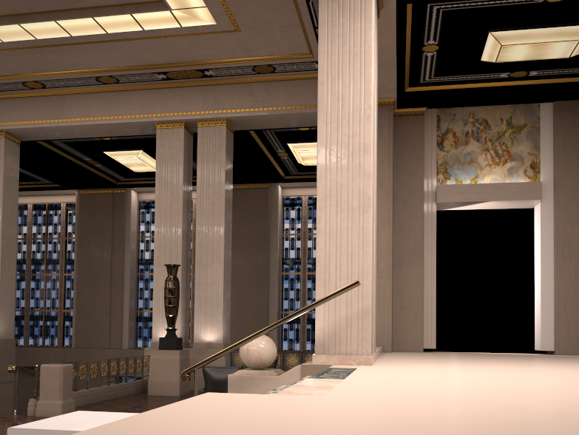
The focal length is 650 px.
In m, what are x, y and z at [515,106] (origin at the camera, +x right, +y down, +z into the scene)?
(4.88, -2.35, 14.72)

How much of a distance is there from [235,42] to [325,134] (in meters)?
6.21

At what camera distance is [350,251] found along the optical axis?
323 inches

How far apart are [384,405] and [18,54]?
13.5m

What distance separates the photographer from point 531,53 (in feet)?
39.6

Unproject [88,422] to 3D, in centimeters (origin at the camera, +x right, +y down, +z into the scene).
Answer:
(-120, 121, 374)

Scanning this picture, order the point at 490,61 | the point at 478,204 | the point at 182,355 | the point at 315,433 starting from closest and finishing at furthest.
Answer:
the point at 315,433
the point at 490,61
the point at 182,355
the point at 478,204

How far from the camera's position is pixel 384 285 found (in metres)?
13.7

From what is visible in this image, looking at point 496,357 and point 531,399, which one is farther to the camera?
point 496,357

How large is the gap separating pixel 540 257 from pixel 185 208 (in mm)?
8083

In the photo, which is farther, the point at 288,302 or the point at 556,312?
the point at 288,302

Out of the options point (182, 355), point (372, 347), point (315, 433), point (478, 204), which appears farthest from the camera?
point (478, 204)

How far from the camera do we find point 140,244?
23.4 m

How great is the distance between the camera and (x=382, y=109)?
14394 mm

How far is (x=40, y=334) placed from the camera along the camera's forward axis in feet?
76.9

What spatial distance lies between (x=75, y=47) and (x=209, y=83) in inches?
122

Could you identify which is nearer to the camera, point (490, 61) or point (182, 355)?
point (490, 61)

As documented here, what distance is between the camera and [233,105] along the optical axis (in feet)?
51.1

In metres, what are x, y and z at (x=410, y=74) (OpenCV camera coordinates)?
(2.39, -2.80, 13.51)

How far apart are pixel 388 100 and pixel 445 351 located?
9952 millimetres

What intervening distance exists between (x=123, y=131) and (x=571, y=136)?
10392 millimetres

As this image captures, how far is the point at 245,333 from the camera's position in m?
21.5

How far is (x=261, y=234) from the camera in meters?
22.0
